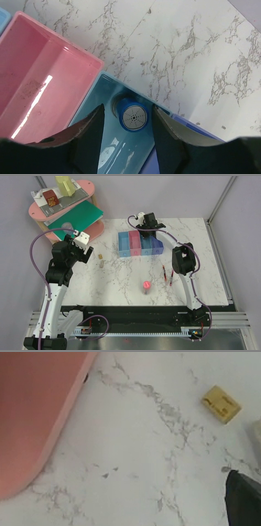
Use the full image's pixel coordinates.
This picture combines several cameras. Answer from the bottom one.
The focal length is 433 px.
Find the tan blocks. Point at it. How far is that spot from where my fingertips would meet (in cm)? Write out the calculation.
Where the fingertips would meet: at (105, 483), depth: about 14.9 cm
Tan blocks: at (223, 404), depth: about 41.1 cm
Ahead = object depth - fingertip depth = 41.1 - 14.9 = 26.2 cm
Right of the fingertips: about 10.9 cm
Down from the fingertips: about -4.3 cm
Total distance = sqrt(ahead^2 + right^2 + down^2) = sqrt(26.2^2 + 10.9^2 + (-4.3)^2) = 28.7 cm
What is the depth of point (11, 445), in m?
0.49
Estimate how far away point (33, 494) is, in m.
0.49
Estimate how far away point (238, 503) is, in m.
0.13
